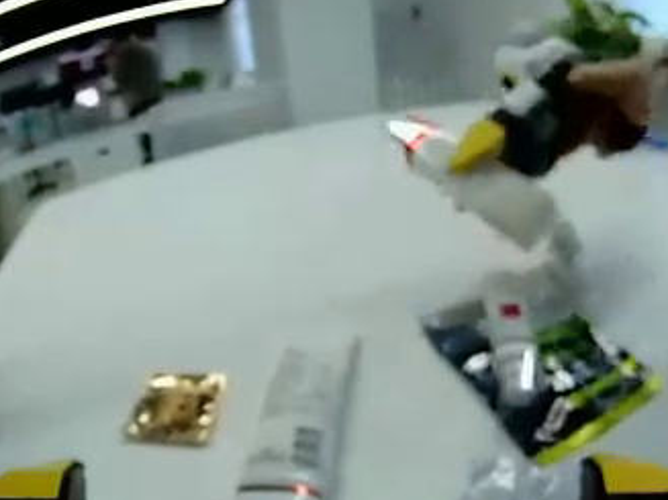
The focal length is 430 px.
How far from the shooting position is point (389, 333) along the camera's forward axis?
1.046ft

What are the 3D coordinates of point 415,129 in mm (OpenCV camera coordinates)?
(66, -98, 340)

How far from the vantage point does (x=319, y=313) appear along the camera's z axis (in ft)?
1.16

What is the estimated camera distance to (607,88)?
0.28 meters

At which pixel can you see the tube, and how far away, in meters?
(293, 441), 0.200 meters

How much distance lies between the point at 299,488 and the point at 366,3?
310.2cm

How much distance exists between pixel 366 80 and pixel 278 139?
2.10m

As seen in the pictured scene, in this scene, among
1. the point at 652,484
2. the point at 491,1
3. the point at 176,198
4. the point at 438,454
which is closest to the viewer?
the point at 652,484

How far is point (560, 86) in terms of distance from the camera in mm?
288

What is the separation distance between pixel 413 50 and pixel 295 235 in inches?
124.38

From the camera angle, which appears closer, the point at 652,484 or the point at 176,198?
the point at 652,484

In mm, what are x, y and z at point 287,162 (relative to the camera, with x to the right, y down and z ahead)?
(-92, -175, 850)

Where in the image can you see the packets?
[552, 374]

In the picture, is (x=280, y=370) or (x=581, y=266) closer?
(x=280, y=370)

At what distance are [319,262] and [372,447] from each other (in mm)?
237

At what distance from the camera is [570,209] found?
0.50m

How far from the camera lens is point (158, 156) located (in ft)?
3.97

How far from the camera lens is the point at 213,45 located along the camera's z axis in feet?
16.02

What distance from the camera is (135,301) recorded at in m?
0.41
